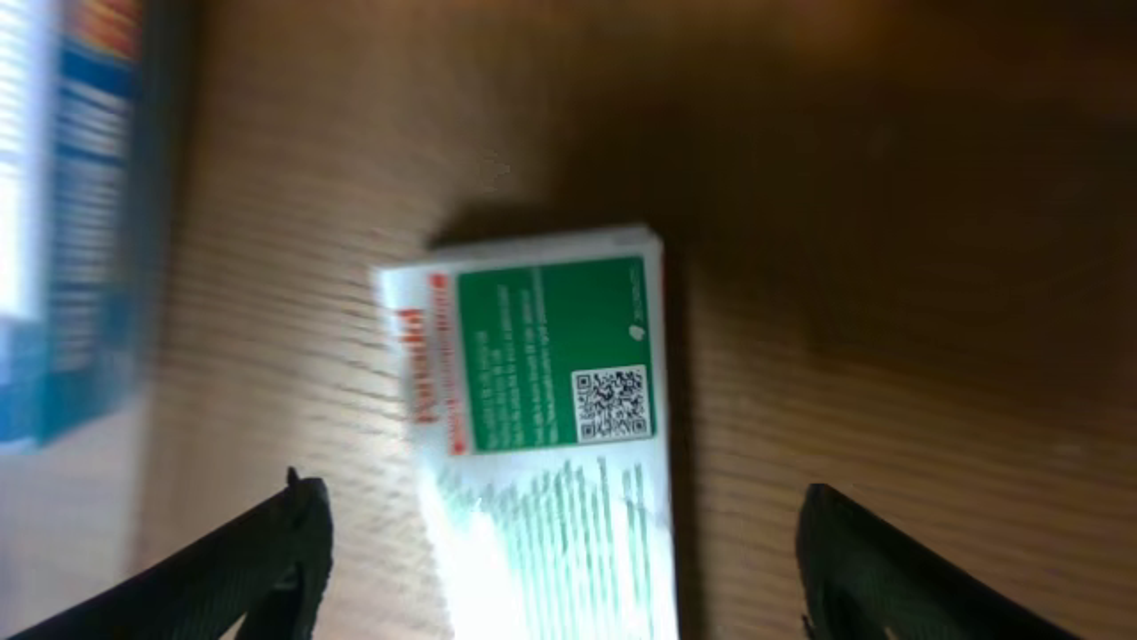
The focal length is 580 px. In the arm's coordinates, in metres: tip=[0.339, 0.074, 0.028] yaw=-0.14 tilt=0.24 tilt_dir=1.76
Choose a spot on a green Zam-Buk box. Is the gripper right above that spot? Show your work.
Green Zam-Buk box: pixel (526, 317)
Spot straight below the gripper: (567, 490)
Offset right in the picture: about -0.008 m
Offset up in the picture: about 0.032 m
Picture right, in the arm's axes = (cos(yaw), sin(yaw)) = (cos(-0.14), sin(-0.14)) = (0.990, -0.140)
Picture up, in the arm's axes = (-sin(yaw), cos(yaw)) = (0.140, 0.990)
Move = offset right * picture right + offset up * picture up = -0.008 * (0.990, -0.140) + 0.032 * (0.140, 0.990) = (-0.003, 0.033) m
New position = tip + move = (0.339, 0.074) + (-0.003, 0.033) = (0.336, 0.107) m
Length of the move = sqrt((-0.003)^2 + 0.033^2) = 0.033 m
Lined up (within 0.02 m)? 0.033 >= 0.02, so no
